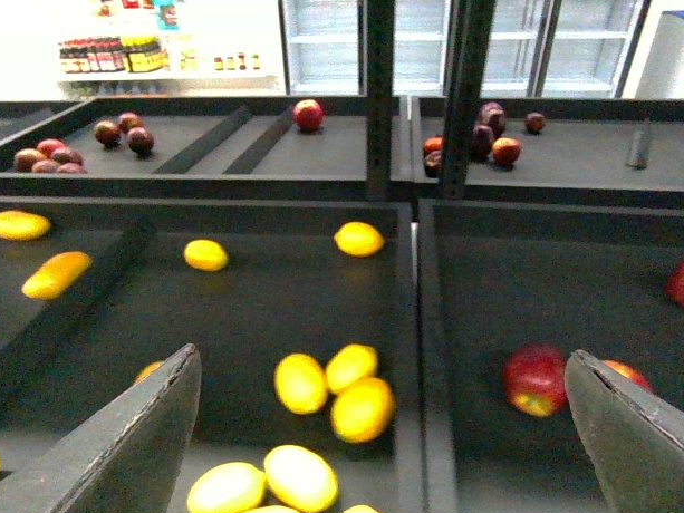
the raised divider at (x=407, y=360) camera distance = 55.7 cm
point (x=674, y=480) camera distance = 7.1 cm
point (x=82, y=267) camera distance = 81.1 cm
point (x=385, y=403) camera distance = 52.6 cm
